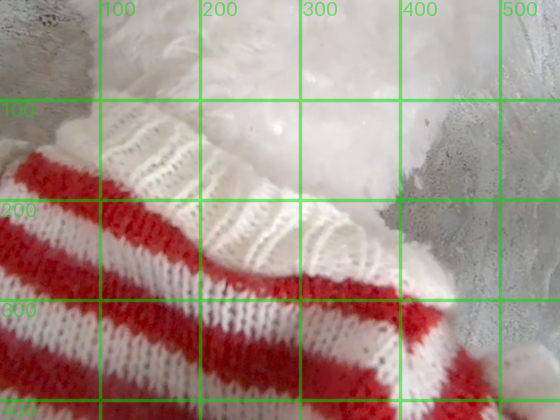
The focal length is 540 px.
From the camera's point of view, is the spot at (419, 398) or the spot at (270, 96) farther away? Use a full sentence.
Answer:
In terms of distance to the camera, between the spot at (270, 96) and the spot at (419, 398) the larger belongs to the spot at (270, 96).
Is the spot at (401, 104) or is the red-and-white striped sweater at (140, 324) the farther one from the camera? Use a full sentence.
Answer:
Seen from the camera, of the spot at (401, 104) and the red-and-white striped sweater at (140, 324) the further one is the spot at (401, 104).
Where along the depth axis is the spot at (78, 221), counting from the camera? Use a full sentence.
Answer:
The estimated depth of the spot at (78, 221) from the camera is 0.105 meters.
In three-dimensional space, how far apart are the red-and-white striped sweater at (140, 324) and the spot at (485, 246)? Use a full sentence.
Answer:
From the red-and-white striped sweater at (140, 324) to the spot at (485, 246) it is 0.252 meters.
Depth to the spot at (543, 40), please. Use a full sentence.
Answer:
The distance from the camera to the spot at (543, 40) comes out to 0.396 meters.
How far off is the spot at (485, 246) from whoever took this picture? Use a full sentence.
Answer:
Measured from the camera, the spot at (485, 246) is 0.307 meters away.
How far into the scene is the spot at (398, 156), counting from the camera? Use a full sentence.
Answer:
From where the picture was taken, the spot at (398, 156) is about 0.139 meters away.
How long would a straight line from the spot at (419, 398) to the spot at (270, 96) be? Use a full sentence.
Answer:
Taking depth into account, the spot at (419, 398) and the spot at (270, 96) are 0.065 meters apart.
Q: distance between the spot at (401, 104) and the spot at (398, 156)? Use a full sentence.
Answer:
The Euclidean distance from the spot at (401, 104) to the spot at (398, 156) measures 0.013 meters.
